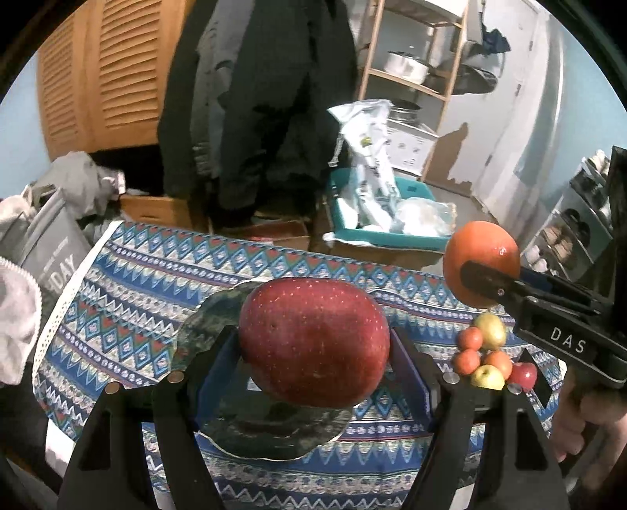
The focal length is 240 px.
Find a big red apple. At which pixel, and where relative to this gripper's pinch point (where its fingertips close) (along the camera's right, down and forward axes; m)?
(313, 341), offset (0.001, -0.007, -0.046)

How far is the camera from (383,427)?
242mm

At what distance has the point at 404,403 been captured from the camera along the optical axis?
270 mm

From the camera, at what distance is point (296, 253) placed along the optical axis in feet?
1.393

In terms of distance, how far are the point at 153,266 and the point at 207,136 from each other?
320 millimetres

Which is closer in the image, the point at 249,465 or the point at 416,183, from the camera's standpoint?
the point at 249,465

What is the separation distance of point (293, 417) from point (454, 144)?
1.858 metres

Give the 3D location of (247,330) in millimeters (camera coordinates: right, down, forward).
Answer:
(-26, 27, 94)

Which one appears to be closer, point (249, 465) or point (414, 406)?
point (414, 406)

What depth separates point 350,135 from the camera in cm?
46.2

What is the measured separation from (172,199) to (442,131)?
166.2 centimetres

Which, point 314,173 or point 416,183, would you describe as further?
point 416,183

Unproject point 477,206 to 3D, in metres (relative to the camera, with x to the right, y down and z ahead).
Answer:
(1.348, -0.472, 1.587)

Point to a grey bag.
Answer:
(47, 247)

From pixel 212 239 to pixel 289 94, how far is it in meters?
0.346

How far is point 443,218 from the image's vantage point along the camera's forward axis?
1.909 ft

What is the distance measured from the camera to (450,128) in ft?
4.167

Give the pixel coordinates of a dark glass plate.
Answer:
(203, 325)

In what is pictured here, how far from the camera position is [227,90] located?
38.7 centimetres

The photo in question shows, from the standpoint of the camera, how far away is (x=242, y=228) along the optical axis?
2.551 feet
